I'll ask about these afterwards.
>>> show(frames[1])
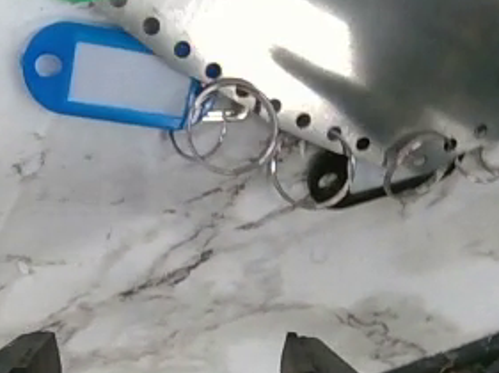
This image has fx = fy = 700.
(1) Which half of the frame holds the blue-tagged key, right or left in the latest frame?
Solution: Left
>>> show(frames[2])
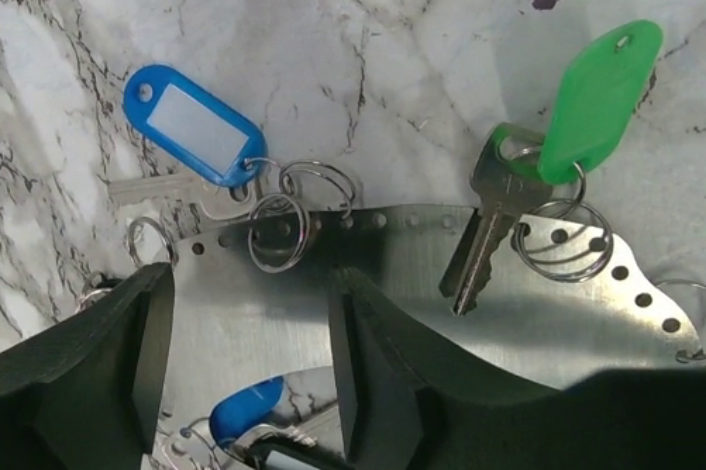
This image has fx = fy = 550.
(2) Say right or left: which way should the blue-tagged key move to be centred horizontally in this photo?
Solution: Right
